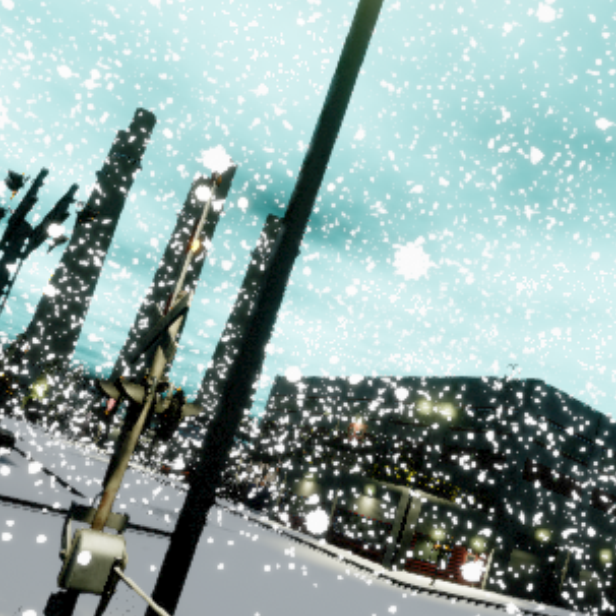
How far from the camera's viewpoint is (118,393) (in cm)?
971

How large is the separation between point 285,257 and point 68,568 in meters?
5.15

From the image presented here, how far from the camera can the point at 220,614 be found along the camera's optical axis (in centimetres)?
1477

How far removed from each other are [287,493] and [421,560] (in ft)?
50.1

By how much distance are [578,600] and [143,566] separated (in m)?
39.5

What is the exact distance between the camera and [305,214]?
638 centimetres

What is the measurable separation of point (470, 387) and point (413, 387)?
7.20 metres

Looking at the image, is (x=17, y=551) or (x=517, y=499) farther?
(x=517, y=499)

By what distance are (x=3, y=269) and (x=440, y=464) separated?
3439cm

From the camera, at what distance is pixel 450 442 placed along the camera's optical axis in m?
48.6

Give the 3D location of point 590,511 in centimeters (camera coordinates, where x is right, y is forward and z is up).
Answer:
(2170, 4567, -1565)

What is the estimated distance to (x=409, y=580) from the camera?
32.6m

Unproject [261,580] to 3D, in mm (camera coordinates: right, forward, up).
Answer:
(-1482, 21315, -9248)

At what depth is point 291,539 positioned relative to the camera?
131 ft

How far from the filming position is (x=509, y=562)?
137 ft

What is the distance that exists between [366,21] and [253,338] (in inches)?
136

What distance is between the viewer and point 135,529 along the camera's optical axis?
24862mm

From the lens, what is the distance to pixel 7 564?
14.5 m

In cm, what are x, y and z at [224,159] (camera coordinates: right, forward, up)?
(-49, 442, 90)
